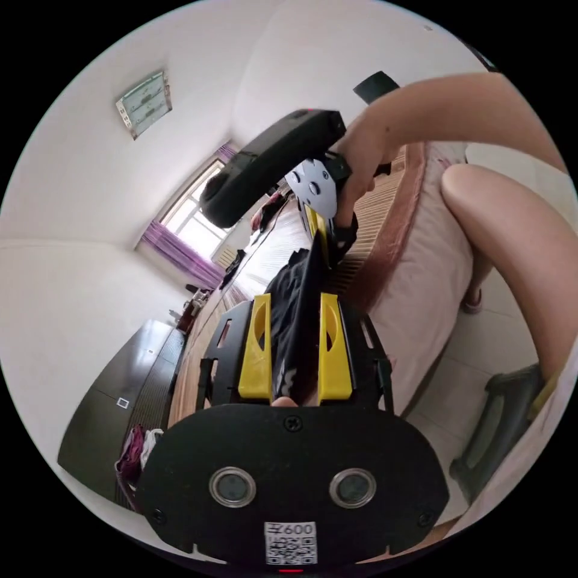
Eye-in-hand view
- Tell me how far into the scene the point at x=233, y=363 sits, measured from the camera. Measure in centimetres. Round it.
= 7
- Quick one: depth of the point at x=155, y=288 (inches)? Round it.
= 99
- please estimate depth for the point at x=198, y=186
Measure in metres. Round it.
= 3.34
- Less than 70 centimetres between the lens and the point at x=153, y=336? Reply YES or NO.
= NO
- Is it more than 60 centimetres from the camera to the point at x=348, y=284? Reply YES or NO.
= NO
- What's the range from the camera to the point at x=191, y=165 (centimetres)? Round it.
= 281
